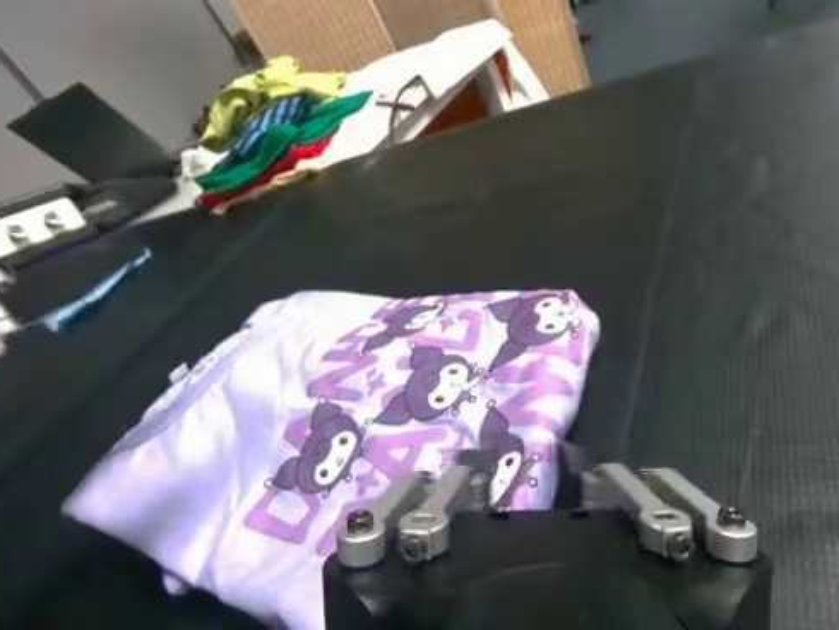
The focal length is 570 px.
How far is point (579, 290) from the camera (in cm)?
33.1
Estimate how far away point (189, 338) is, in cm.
54.4
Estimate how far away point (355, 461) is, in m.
0.246
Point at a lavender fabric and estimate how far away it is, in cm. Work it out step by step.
Position in the image: (343, 396)
Opposite edges: (140, 549), (586, 308)
Span in pixels = √((586 - 140)² + (549 - 308)²) = 507 px
Actual span ≈ 23.9 cm
Depth = focal length · actual span / span in pixels = 570 · 23.9 / 507 = 26.9 cm
